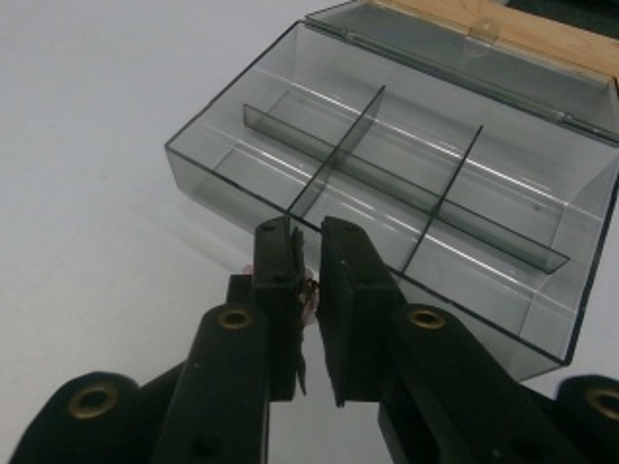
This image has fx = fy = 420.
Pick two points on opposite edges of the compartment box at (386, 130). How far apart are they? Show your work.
Actual size ≈ 18.3 cm
Edges: (257, 59), (600, 248)
Size in the image = √((600 - 257)² + (248 - 59)²) = 392 px
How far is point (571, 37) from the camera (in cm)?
33.8
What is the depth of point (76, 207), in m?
0.23
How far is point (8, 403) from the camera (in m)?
0.18
